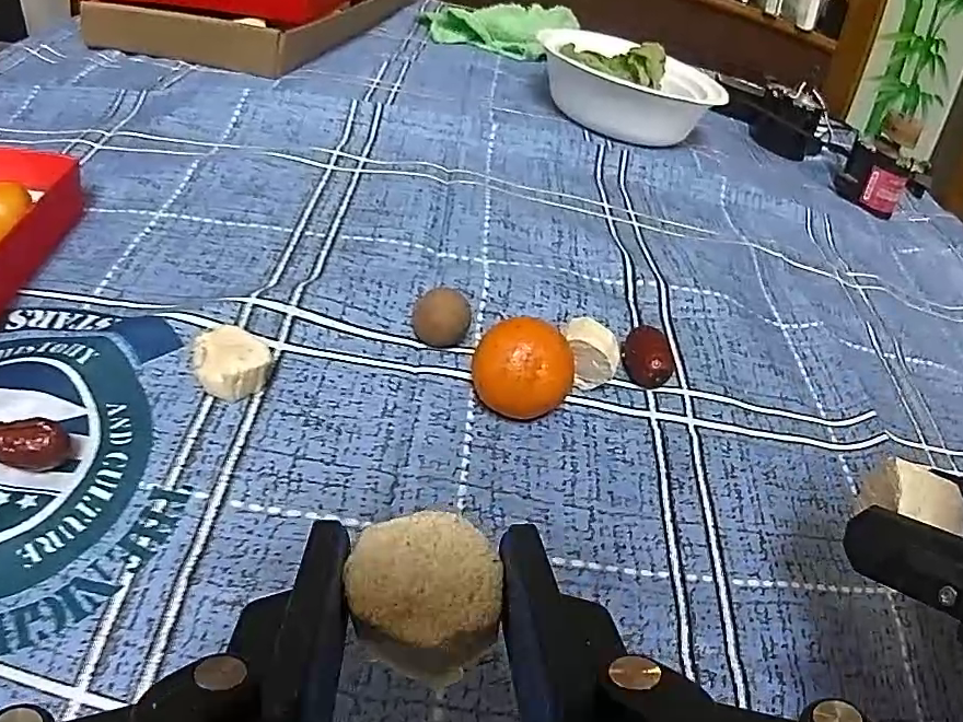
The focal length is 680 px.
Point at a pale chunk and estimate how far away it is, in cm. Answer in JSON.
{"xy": [231, 362], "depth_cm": 21.6}
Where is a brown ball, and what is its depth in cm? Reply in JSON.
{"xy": [440, 315], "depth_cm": 24.4}
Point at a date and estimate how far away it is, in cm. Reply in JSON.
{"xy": [648, 356], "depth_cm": 24.8}
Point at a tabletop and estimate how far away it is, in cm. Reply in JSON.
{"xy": [788, 275], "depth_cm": 34.5}
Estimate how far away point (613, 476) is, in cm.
21.7
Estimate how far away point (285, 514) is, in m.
0.190
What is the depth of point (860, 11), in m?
0.658
